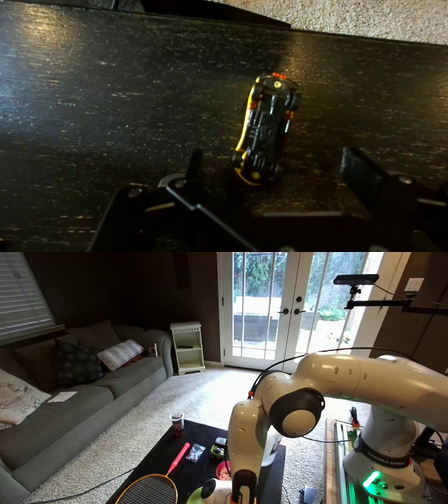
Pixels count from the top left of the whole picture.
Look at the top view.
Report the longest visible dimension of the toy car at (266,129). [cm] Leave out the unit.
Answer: 7
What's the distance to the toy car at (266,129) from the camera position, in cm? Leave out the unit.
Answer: 16
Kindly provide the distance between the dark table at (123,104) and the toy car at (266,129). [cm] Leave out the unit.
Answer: 10
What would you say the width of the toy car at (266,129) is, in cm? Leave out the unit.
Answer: 3
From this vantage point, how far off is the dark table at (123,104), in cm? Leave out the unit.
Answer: 18
